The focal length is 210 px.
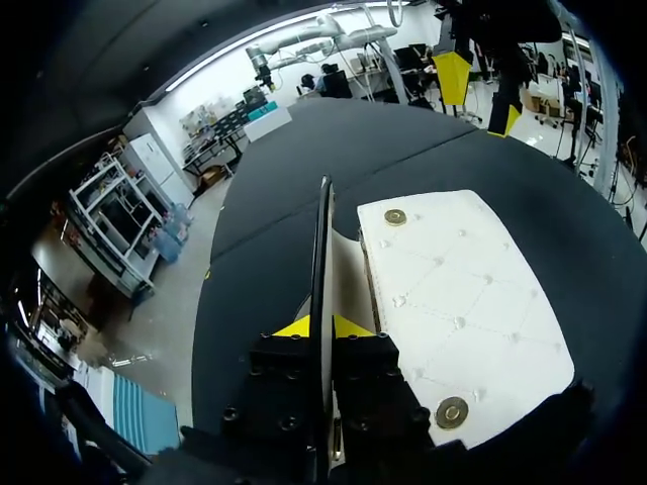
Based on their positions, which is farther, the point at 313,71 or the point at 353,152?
the point at 313,71

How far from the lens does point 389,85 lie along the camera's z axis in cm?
364.2

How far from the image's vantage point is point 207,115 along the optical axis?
3.784m

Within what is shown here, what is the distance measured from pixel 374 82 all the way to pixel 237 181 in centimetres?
467.1

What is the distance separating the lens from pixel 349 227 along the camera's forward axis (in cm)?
30.4

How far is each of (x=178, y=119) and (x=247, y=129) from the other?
4.239 meters

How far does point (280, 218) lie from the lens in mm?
400

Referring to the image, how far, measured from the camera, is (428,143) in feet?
1.254

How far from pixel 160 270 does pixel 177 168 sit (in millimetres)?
2496

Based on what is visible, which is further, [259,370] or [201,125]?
[201,125]

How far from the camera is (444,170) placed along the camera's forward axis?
1.003 ft

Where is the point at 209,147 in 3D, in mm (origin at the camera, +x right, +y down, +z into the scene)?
(-2521, -2077, 3954)

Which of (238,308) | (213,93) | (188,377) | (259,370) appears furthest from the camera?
(213,93)

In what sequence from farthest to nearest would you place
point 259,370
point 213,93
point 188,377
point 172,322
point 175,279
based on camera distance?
point 213,93
point 175,279
point 172,322
point 188,377
point 259,370

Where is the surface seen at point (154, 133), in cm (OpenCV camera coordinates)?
(-366.5, -231.1, 311.0)

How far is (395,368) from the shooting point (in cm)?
6.7

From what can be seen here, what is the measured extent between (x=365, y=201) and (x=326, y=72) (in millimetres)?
4396

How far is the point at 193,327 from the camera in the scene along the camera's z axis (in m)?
1.447

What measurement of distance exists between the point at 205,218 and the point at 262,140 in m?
2.428

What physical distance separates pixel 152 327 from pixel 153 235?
135.5cm

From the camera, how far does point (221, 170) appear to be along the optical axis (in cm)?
429.7

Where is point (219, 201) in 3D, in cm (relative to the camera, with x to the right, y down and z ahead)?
(-172.7, -65.0, 324.9)

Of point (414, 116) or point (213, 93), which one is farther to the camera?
point (213, 93)
